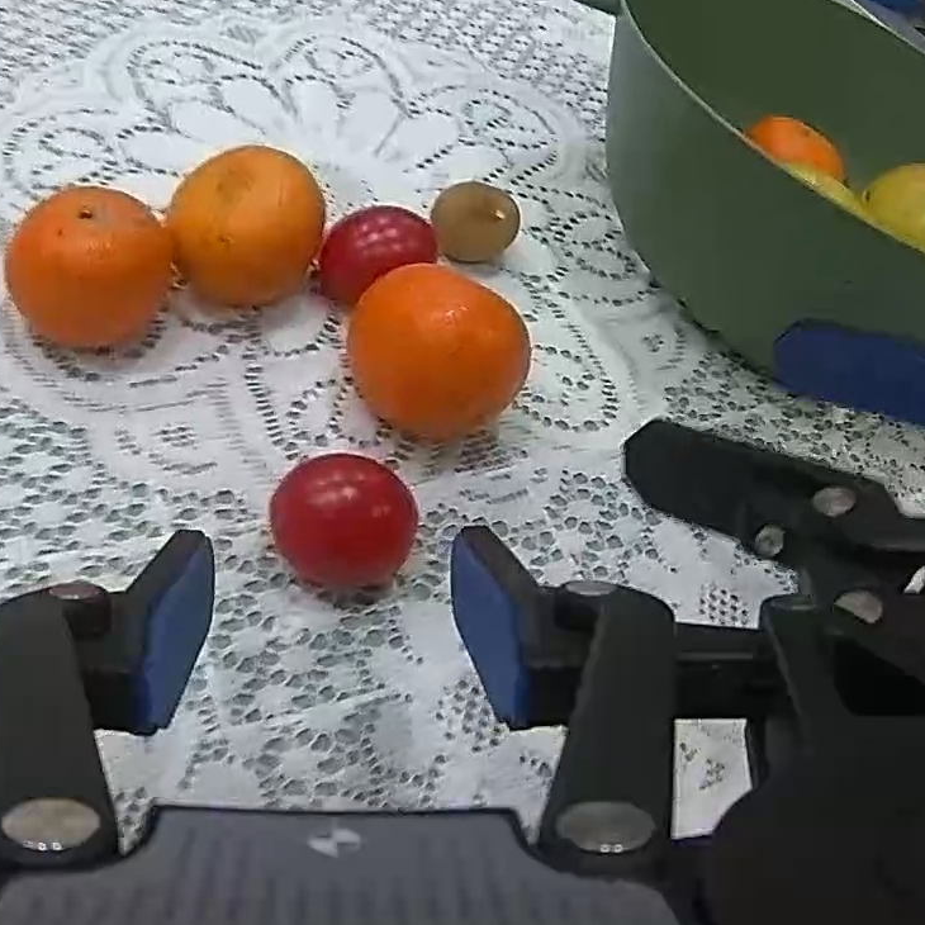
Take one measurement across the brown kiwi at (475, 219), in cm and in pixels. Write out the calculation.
Real size ≈ 2.7 cm
Edge pixels: (466, 181), (487, 263)
Size in the image = √((487 − 466)² + (263 − 181)²) = 85 px
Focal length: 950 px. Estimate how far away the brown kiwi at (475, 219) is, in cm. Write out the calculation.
Depth = focal length × real size ÷ size in the image = 950 × 2.7 ÷ 85 = 30.2 cm
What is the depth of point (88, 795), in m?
0.065
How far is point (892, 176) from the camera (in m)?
0.311
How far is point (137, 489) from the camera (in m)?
0.224
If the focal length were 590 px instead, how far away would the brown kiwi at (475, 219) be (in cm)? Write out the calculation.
Depth = focal length × real size ÷ size in the image = 590 × 2.7 ÷ 85 = 18.7 cm
